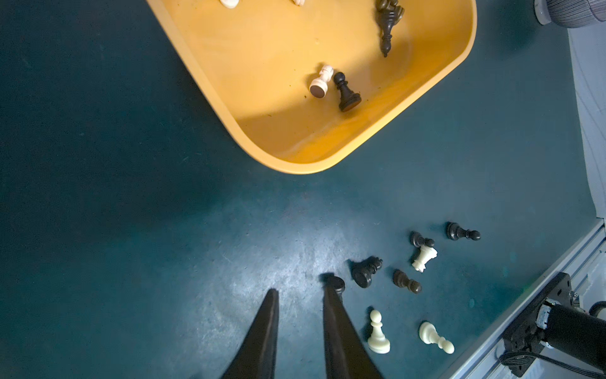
If the camera image were accidentally flipped horizontally once, which side of the gripper would the dark pawn at (350, 99) be on, right or left?
left
Relative to the small brown pawn at (402, 282), is the camera's pointing error a leftward one?
yes
